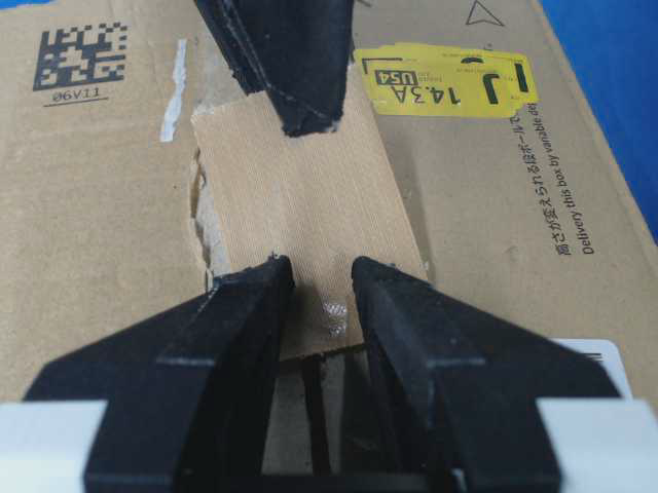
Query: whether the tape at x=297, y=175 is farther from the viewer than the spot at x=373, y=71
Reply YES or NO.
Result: NO
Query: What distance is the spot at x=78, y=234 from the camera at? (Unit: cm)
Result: about 19.0 cm
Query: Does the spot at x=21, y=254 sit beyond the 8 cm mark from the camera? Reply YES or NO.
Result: YES
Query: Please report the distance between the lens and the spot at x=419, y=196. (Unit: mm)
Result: about 193 mm
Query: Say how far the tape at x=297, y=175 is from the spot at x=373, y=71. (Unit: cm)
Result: about 6.3 cm
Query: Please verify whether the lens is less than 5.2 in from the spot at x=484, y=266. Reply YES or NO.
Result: NO
